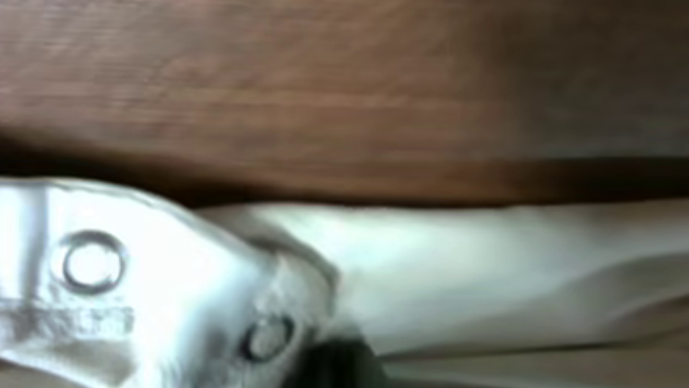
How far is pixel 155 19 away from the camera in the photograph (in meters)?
0.069

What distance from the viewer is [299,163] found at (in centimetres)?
7.9

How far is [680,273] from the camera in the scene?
0.276 ft

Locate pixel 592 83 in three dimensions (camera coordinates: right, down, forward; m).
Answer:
(0.037, -0.016, 0.075)

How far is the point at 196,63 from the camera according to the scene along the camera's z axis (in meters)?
0.072

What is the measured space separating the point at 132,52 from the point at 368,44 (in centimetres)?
3.3

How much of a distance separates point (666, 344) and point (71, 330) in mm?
101

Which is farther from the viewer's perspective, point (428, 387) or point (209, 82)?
point (428, 387)

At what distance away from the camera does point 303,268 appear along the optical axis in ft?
0.262

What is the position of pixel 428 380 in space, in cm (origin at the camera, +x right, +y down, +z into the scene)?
(1.5, 3.4, 9.3)

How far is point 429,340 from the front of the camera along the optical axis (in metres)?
0.089

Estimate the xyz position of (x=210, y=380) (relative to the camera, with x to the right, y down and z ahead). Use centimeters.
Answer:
(-2.1, 3.0, 8.2)

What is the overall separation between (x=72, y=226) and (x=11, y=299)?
0.56 inches

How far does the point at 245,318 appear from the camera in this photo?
79 millimetres

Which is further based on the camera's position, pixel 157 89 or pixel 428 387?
pixel 428 387

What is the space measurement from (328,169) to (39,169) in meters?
0.044

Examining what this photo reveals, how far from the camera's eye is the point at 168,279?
76 mm

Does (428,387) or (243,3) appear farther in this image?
(428,387)

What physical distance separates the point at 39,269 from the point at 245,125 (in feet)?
0.117

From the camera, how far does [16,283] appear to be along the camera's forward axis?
7.2 cm
